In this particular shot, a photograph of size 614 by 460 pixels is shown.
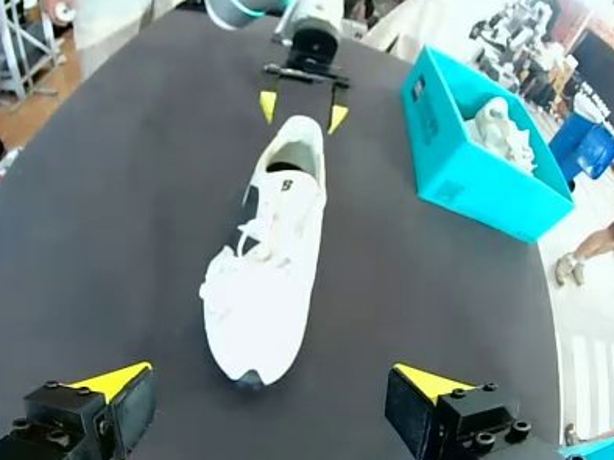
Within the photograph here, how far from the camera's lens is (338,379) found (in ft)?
1.084

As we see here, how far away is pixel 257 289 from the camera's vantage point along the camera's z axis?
0.901 ft

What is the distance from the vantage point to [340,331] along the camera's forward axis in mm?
362

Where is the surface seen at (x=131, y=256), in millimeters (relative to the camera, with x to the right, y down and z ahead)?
(-199, 28, 336)

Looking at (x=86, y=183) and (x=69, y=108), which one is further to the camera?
(x=69, y=108)

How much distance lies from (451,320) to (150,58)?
720 mm

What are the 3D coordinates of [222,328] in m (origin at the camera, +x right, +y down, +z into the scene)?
(-0.072, 0.084, 0.266)

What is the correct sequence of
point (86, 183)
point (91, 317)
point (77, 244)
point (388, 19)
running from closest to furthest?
point (91, 317) → point (77, 244) → point (86, 183) → point (388, 19)

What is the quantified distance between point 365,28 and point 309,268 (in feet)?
7.970

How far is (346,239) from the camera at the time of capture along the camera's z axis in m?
0.436

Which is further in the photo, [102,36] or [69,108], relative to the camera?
[102,36]

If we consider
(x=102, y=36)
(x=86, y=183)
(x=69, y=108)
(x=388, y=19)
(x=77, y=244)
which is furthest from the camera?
(x=388, y=19)

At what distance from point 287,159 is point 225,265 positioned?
156 mm

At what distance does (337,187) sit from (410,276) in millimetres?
166

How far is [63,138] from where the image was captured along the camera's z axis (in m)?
0.395

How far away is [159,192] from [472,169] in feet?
1.482

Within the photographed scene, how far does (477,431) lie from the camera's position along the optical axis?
63 millimetres

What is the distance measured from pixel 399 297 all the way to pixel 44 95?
2139 millimetres

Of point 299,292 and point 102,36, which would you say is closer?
point 299,292

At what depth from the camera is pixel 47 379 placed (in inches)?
9.09

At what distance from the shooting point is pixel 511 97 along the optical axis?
0.675m

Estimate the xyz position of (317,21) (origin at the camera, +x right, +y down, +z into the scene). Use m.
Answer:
(0.023, -0.320, 0.430)

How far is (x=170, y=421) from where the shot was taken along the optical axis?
257mm
